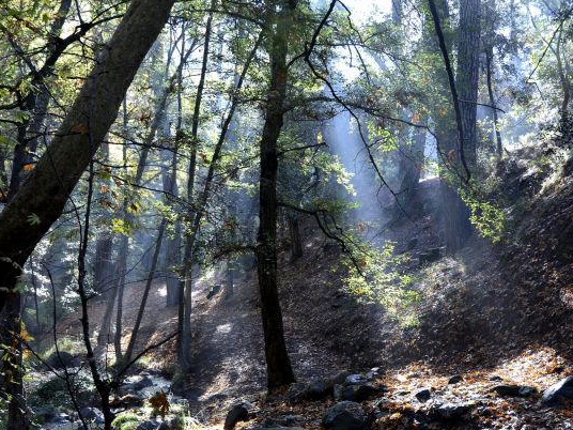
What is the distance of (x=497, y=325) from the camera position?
34.7 ft

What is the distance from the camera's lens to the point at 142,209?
23.9 ft

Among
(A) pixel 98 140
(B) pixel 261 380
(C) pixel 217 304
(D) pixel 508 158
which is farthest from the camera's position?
(C) pixel 217 304

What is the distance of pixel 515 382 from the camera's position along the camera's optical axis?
7355 mm

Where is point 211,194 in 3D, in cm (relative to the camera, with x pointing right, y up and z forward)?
(-125, 35, 919)

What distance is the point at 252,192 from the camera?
13787 mm

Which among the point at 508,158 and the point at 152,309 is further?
the point at 152,309

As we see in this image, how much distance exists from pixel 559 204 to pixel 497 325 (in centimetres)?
349

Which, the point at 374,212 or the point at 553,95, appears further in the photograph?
the point at 374,212

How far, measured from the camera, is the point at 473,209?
28.5 feet

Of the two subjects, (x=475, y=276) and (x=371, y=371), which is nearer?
(x=371, y=371)

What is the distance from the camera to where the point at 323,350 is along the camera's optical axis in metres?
14.9

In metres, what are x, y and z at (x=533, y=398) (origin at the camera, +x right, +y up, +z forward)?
(2.85, -2.11, 6.35)

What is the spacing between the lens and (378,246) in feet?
74.1

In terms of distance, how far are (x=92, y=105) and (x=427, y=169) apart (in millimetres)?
6804

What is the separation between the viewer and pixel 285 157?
10787 mm

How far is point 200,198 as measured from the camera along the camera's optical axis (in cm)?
865

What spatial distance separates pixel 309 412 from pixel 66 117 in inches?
221

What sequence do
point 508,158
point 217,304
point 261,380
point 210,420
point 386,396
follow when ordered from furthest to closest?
point 217,304 → point 508,158 → point 261,380 → point 210,420 → point 386,396

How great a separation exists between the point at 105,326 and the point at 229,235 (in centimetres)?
1385

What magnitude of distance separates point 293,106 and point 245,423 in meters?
5.18

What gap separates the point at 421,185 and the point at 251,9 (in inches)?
708

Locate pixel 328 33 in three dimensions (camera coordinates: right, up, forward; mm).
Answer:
(684, 2933, 8950)
